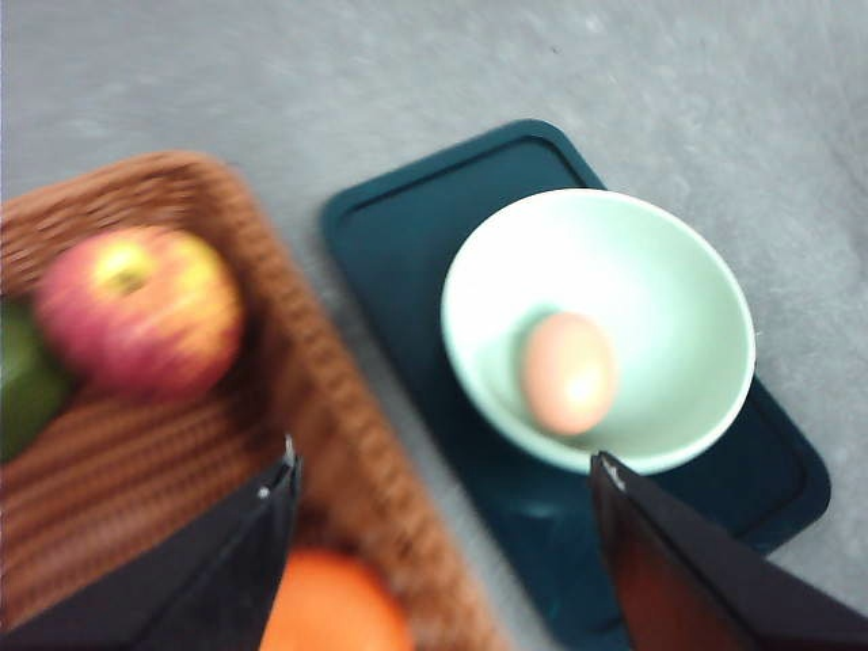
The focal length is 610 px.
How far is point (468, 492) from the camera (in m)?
0.292
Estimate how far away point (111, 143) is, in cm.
35.8
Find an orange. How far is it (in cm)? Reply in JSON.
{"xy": [332, 604], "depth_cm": 20.7}
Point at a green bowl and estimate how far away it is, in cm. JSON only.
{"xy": [604, 257], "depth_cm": 32.7}
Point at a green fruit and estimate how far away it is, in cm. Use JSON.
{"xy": [34, 383], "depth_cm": 25.0}
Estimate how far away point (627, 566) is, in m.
0.107
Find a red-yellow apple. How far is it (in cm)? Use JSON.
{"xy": [140, 304], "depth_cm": 23.4}
